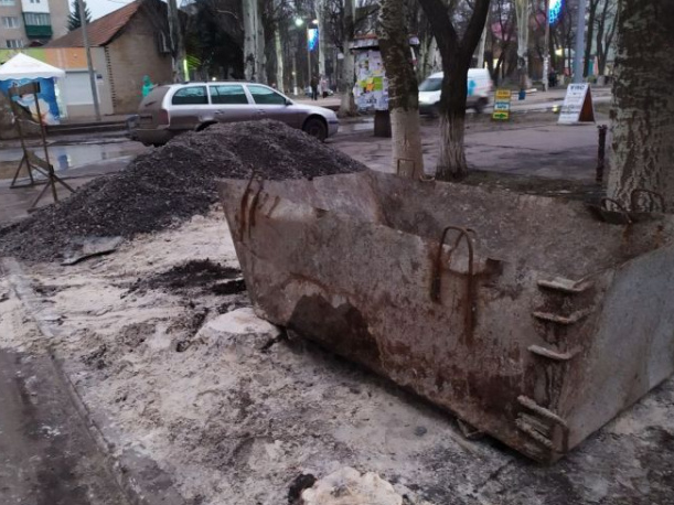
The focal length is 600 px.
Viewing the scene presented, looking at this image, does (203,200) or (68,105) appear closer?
(203,200)

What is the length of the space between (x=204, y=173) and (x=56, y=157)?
11.3 meters

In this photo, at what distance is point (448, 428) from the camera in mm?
3124

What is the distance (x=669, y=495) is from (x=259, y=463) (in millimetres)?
1849

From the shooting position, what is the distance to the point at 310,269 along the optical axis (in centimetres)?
373

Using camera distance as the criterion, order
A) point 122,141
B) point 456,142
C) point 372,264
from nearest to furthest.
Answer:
point 372,264 → point 456,142 → point 122,141

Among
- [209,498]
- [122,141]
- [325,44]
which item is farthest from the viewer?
[325,44]

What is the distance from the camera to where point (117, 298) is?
5348mm

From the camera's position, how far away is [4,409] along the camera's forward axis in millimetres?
3564

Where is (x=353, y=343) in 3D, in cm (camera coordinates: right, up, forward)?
(10, -54, 355)

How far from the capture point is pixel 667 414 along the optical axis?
321 cm

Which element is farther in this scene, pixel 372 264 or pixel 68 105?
pixel 68 105

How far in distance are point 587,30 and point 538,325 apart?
56.4 m

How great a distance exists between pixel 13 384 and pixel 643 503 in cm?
370

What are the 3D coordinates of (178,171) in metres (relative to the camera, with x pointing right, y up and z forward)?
(-2.34, 1.19, 8.80)

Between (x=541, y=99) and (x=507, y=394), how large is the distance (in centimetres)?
3567

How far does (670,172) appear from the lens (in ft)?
18.0

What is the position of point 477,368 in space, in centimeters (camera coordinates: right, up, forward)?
(67, -55, 285)

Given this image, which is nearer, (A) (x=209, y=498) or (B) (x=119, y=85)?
(A) (x=209, y=498)

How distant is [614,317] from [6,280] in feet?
18.7

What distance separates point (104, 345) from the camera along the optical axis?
4310 millimetres

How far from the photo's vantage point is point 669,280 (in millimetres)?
2938

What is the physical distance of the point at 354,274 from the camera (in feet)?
11.1
